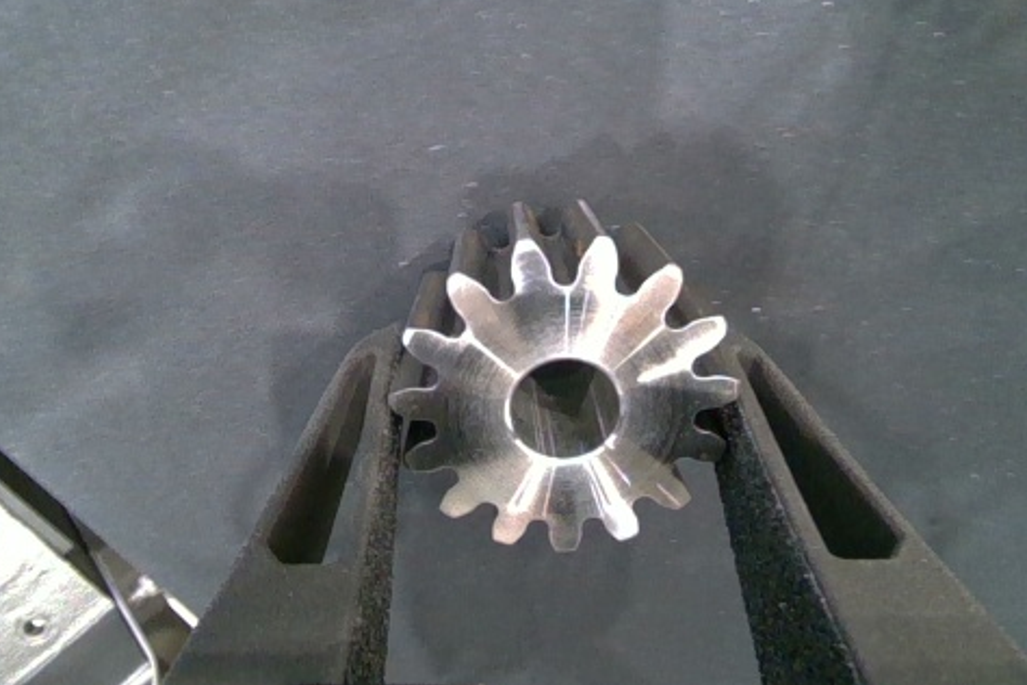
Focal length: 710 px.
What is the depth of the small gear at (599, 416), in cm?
10.1
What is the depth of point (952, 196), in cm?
12.5
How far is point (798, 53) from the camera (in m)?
0.117
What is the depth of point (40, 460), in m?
0.160
